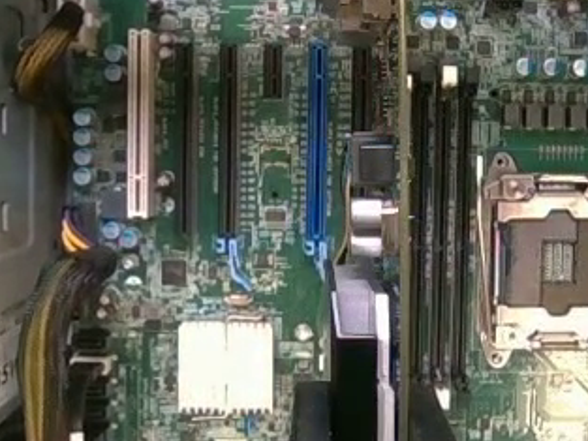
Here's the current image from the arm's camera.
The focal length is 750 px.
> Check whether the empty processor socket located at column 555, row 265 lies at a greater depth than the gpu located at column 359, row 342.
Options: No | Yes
Yes
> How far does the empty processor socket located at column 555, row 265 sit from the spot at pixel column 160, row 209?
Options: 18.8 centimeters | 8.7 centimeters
18.8 centimeters
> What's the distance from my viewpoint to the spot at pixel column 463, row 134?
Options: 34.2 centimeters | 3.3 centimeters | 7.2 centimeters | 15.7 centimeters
34.2 centimeters
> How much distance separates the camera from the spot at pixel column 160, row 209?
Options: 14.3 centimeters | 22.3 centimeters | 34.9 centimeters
34.9 centimeters
